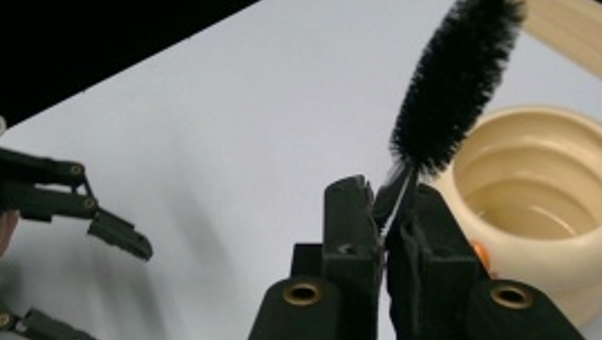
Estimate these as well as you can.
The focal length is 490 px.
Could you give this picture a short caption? A black robotic gripper holds up a bristle brush near a cream-coloured container on a pale tabletop.
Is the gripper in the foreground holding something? Yes, its jaws are closed on the stem of a bristly brush.
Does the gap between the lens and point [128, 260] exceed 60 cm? No
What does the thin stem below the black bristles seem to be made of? It looks like shiny metal wire.
